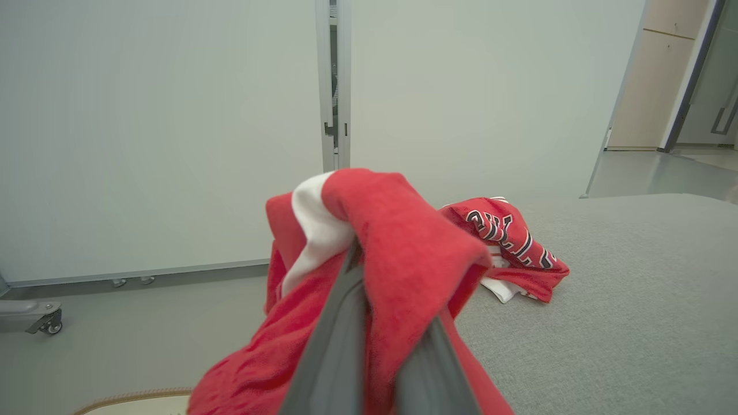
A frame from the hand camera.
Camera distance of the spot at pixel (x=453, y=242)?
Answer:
The spot at pixel (x=453, y=242) sits 78 mm from the camera.
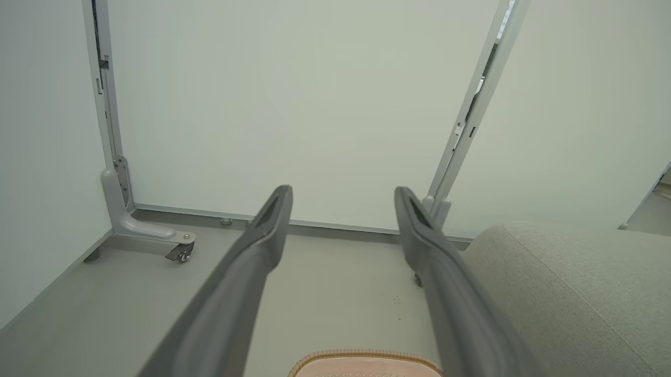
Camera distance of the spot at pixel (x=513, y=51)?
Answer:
The spot at pixel (x=513, y=51) sits 708 mm from the camera.
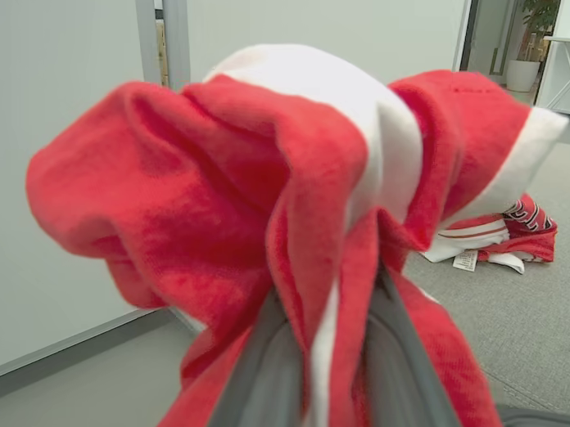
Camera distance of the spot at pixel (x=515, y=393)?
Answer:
The spot at pixel (x=515, y=393) sits 347 mm from the camera.
